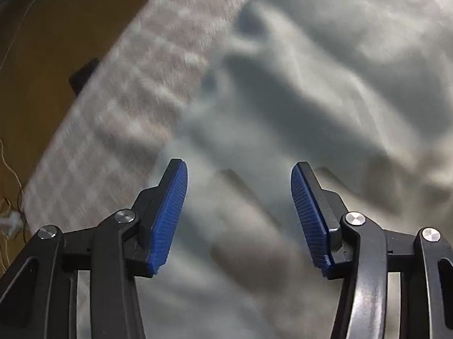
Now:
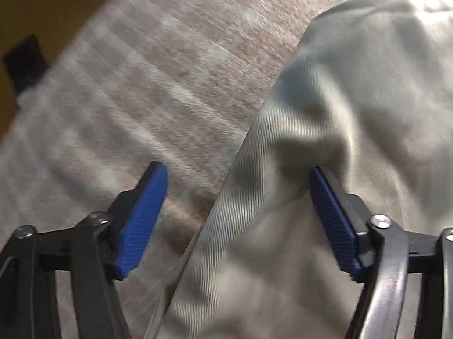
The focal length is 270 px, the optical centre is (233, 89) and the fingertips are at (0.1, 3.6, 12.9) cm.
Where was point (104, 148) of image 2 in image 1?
[133, 106]
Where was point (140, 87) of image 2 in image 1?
[162, 59]
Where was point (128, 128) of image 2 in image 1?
[151, 88]
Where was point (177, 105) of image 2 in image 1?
[187, 66]
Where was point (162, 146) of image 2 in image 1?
[175, 96]
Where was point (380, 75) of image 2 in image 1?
out of view
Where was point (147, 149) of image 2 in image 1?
[164, 99]
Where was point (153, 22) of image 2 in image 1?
[172, 14]
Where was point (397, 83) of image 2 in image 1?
out of view
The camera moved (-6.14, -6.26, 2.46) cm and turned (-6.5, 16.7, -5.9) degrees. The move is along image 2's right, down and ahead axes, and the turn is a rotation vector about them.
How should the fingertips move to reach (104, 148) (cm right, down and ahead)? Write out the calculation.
In image 1: (133, 106)
Lens distortion: noticeable, but triangulation still works here
Corrected for the turn = (133, 106) rotated by (6.5, -16.7, 5.9) degrees = (29, 59)
Shift in y = 59 − 148 = -89 px
Pixels from centre = 59 − 89 = -30 px
Depth = (focal length × move down − pixels from centre × move ahead) / shift = (270 × (-6.26) − (-30) × 2.46) / (-89) = (-1690.2 − (-73.8)) / (-89) = -1616.4 / (-89) = 18.2 cm
Right of the camera ≈ -9.6 cm
Down from the camera ≈ 4.4 cm
From the fingertips = (right, down, depth) − fingertips = (-9.6, 4.4, 18.2) − (0.1, 3.6, 12.9) = (-9.7, 0.8, 5.3) cm
If I closed now, would that point be between the fingertips? no
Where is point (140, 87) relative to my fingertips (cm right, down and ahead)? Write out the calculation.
In image 1: (162, 59)
Lens distortion: small
Corrected for the turn = (162, 59) rotated by (6.5, -16.7, 5.9) degrees = (71, 8)
Shift in y = 8 − 87 = -79 px
Pixels from centre = 8 − 89 = -81 px
Depth = (focal length × move down − pixels from centre × move ahead) / shift = (270 × (-6.26) − (-81) × 2.46) / (-79) = (-1690.2 − (-199.26)) / (-79) = -1490.94 / (-79) = 18.9 cm
Right of the camera ≈ -6.8 cm
Down from the camera ≈ -0.1 cm
From the fingertips = (right, down, depth) − fingertips = (-6.8, -0.1, 18.9) − (0.1, 3.6, 12.9) = (-6.9, -3.7, 6.0) cm
If I closed now, would that point be between the fingertips? no
